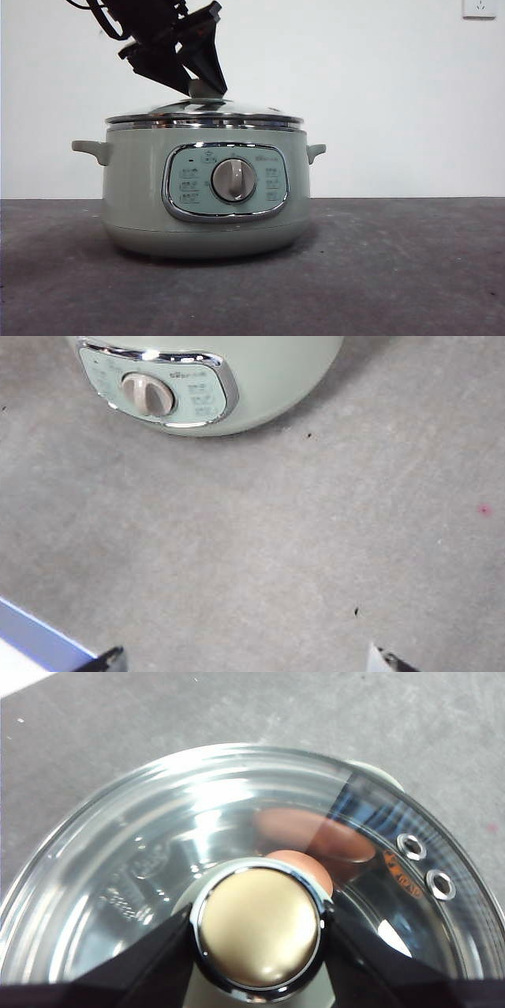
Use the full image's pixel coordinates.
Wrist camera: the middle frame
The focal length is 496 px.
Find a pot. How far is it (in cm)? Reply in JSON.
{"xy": [272, 355], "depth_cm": 35.8}
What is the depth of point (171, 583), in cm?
40.7
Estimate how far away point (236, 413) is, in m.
0.40
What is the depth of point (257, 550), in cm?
40.9
